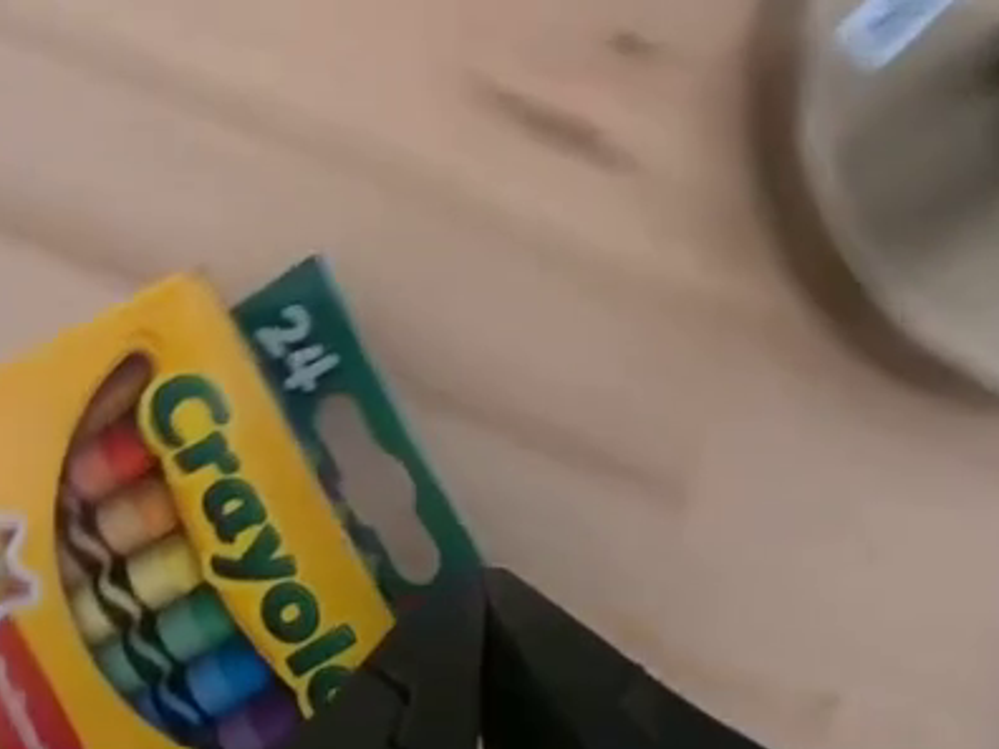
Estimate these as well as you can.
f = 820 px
Does the end effector need a leftward or rightward shift to align with the crayon box at (x=41, y=593)? Format: JSON Answer: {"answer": "left"}
Along the approach direction, how far is the crayon box at (x=41, y=593) past the fingertips, in centimeters? A rough figure will do. Format: JSON Answer: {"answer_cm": 1}
